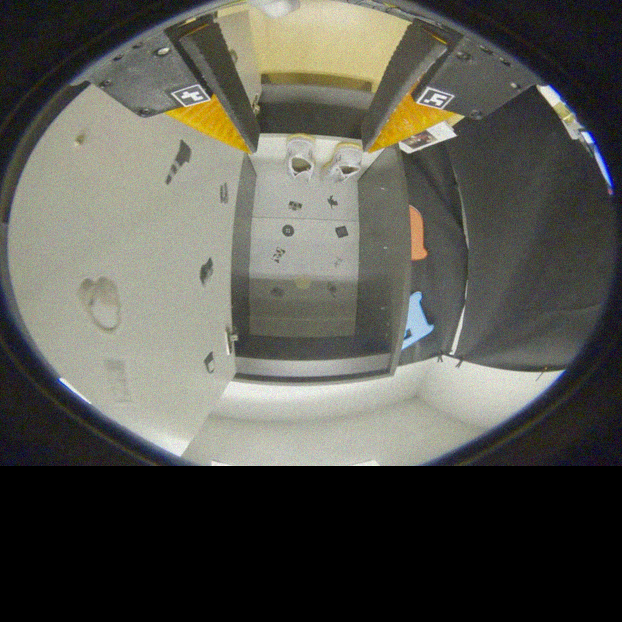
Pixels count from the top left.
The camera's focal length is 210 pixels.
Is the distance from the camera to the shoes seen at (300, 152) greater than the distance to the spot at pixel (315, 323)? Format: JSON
{"answer": false}
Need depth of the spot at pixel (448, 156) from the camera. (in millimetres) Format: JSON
{"answer_mm": 971}
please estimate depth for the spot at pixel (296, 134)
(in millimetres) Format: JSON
{"answer_mm": 429}
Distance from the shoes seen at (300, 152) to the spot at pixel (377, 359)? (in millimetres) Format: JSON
{"answer_mm": 573}
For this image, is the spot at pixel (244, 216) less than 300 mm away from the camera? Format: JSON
{"answer": false}
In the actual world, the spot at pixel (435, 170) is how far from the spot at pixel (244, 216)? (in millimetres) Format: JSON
{"answer_mm": 995}
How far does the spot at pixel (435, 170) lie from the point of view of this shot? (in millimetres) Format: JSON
{"answer_mm": 952}
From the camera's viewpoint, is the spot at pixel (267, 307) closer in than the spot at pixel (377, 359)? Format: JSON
{"answer": false}
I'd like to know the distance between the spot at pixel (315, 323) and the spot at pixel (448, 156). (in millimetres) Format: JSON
{"answer_mm": 1200}
